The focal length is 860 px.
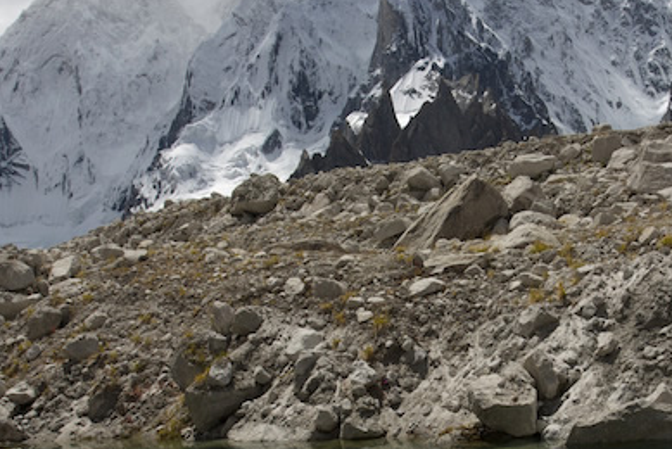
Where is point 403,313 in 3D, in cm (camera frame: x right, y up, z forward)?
(207, -273, 2626)

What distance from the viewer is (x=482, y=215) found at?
3262 centimetres

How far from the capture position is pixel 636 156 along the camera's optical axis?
35776 millimetres

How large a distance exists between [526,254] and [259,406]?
31.5ft

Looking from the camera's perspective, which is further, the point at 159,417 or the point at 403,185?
the point at 403,185

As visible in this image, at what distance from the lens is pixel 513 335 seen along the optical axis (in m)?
23.1

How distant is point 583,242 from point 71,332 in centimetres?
1941

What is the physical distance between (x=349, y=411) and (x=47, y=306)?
54.0ft

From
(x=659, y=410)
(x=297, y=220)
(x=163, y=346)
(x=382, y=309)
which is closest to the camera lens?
(x=659, y=410)

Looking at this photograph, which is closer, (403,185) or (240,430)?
(240,430)

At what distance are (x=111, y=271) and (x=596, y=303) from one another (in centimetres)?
2302

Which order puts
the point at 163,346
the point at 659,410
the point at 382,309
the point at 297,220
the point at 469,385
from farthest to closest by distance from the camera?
the point at 297,220, the point at 163,346, the point at 382,309, the point at 469,385, the point at 659,410

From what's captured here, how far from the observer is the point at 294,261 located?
3255cm

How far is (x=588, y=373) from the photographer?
803 inches

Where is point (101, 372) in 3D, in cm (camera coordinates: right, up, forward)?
(-824, -533, 3178)

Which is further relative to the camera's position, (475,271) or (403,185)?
(403,185)

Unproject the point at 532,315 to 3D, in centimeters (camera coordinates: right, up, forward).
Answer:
(538, -246, 2294)

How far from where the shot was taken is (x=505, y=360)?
22484 millimetres

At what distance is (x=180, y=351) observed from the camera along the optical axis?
2954 cm

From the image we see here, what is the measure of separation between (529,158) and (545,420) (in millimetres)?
20890

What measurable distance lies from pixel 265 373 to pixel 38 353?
10.9 metres

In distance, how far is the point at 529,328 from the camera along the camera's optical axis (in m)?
22.7

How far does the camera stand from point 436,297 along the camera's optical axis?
1041 inches
